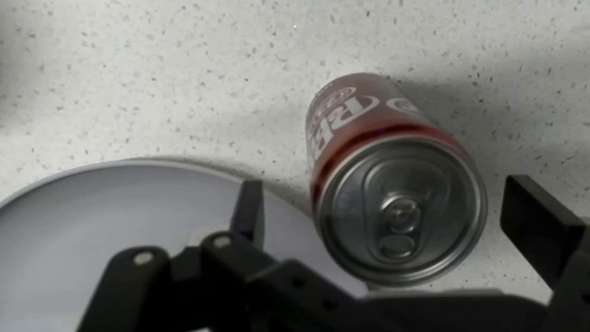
Of the two, point (x=497, y=27) and the can @ (x=353, y=107), the one nearest the camera is the can @ (x=353, y=107).
In the comparison between point (x=445, y=265) and the grey round plate @ (x=88, y=206), the closer to the camera is point (x=445, y=265).
Measured from the camera, point (x=329, y=287) is 0.088 meters away.
Of the two, point (x=239, y=74) and point (x=302, y=293), the farther is point (x=239, y=74).
Measured in 3D, the distance from the grey round plate @ (x=88, y=206) to the can @ (x=353, y=107) is 0.166 meters.
From the viewpoint of this photo, point (x=36, y=110) is 0.235 meters away.
